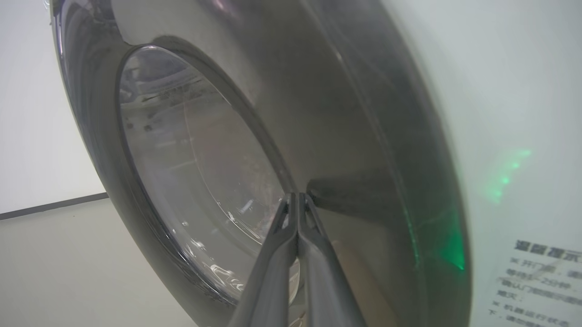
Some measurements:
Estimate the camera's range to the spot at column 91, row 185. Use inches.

48.0 inches

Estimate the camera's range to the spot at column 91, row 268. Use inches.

31.0 inches

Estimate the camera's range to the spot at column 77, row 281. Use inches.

28.3 inches

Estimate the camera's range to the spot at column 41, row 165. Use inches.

39.0 inches

